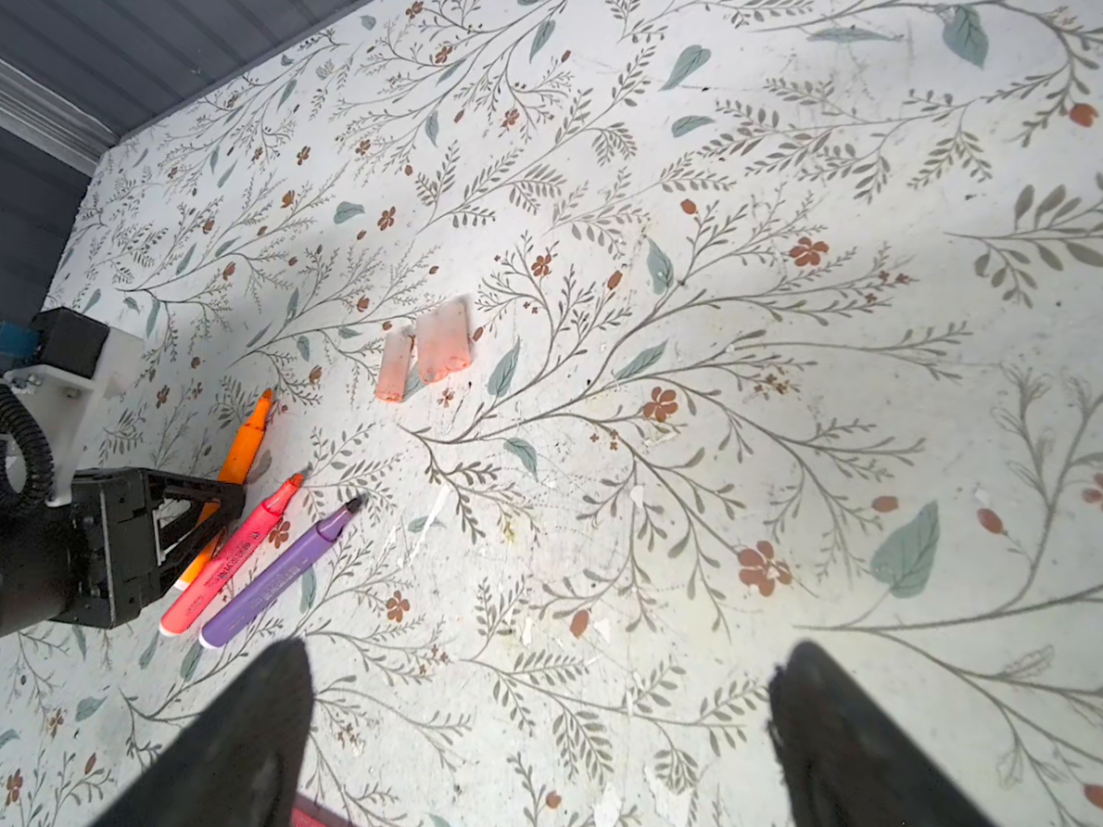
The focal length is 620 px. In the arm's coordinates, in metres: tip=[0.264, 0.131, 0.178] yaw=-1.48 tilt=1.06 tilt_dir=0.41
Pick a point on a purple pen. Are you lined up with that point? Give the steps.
Purple pen: at (313, 540)
Spot straight below the gripper: (769, 684)
Gap right in the picture: about -0.228 m
Gap up in the picture: about 0.067 m
Picture right, in the arm's axes = (cos(yaw), sin(yaw)) = (cos(-1.48), sin(-1.48)) = (0.091, -0.996)
Picture up, in the arm's axes = (-sin(yaw), cos(yaw)) = (0.996, 0.091)
Move = gap right * picture right + gap up * picture up = -0.228 * (0.091, -0.996) + 0.067 * (0.996, 0.091) = (0.046, 0.233) m
Goal = tip + move = (0.264, 0.131) + (0.046, 0.233) = (0.310, 0.364) m
Length of the move = sqrt(0.046^2 + 0.233^2) = 0.237 m
Lined up (within 0.02 m)? 0.237 >= 0.02, so no
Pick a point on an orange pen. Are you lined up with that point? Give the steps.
Orange pen: at (252, 433)
Spot straight below the gripper: (769, 684)
Gap right in the picture: about -0.301 m
Gap up in the picture: about 0.139 m
Picture right, in the arm's axes = (cos(yaw), sin(yaw)) = (cos(-1.48), sin(-1.48)) = (0.091, -0.996)
Picture up, in the arm's axes = (-sin(yaw), cos(yaw)) = (0.996, 0.091)
Move = gap right * picture right + gap up * picture up = -0.301 * (0.091, -0.996) + 0.139 * (0.996, 0.091) = (0.111, 0.312) m
Goal = tip + move = (0.264, 0.131) + (0.111, 0.312) = (0.375, 0.443) m
Length of the move = sqrt(0.111^2 + 0.312^2) = 0.331 m
Lined up (within 0.02 m)? 0.331 >= 0.02, so no
